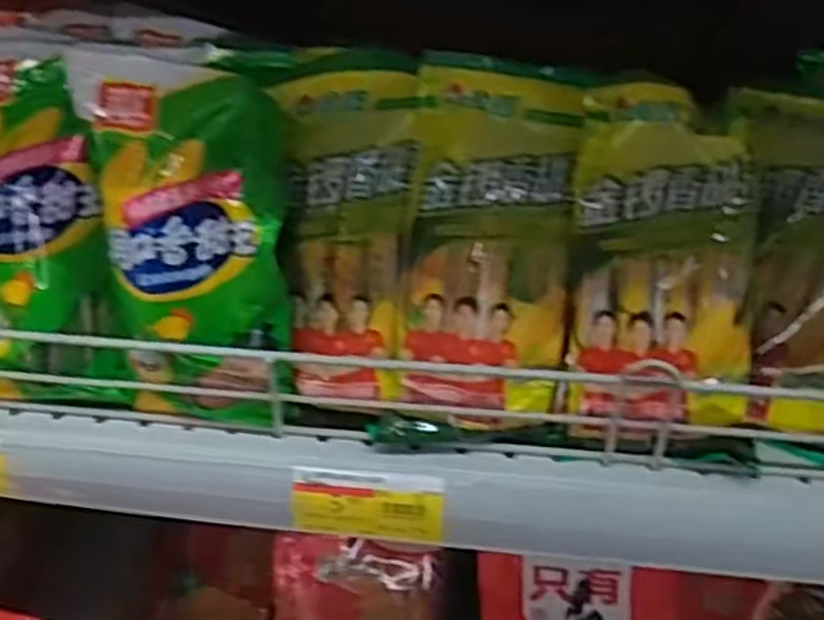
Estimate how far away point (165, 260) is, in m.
0.417
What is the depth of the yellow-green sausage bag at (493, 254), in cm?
44.3
